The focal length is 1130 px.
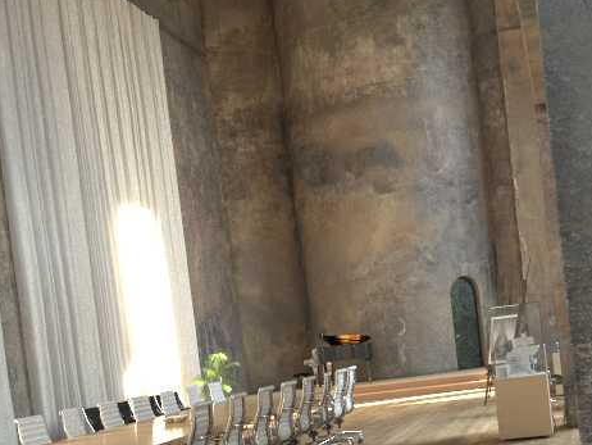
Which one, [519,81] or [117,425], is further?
[519,81]

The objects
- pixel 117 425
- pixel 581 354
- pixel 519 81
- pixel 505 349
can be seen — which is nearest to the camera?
pixel 581 354

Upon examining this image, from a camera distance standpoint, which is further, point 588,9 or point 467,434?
point 467,434

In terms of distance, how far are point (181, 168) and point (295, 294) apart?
5331mm

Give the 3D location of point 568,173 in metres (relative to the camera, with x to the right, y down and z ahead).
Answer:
(1.44, -0.25, 6.09)

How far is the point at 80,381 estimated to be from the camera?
60.8ft

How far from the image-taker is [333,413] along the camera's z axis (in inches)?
537

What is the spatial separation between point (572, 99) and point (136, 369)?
1583cm

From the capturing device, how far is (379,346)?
27509 mm

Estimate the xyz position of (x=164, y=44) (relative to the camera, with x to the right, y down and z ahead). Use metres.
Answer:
(-2.91, -3.86, 26.21)

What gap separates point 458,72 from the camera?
28.7 m

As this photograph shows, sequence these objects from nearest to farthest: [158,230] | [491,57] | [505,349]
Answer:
[158,230]
[491,57]
[505,349]

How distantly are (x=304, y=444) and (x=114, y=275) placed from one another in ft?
21.4

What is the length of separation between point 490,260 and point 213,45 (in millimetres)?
8756

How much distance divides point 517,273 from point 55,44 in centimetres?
1372

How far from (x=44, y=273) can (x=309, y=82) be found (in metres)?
12.5

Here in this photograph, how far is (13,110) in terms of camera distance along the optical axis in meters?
18.0

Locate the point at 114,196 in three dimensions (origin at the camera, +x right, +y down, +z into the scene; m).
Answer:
(-3.36, -0.44, 21.34)

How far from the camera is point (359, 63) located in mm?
28153

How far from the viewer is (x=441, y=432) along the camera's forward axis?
48.5 ft

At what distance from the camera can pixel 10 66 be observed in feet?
59.5

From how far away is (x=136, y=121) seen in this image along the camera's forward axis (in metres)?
23.1

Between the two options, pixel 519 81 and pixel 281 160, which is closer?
pixel 519 81
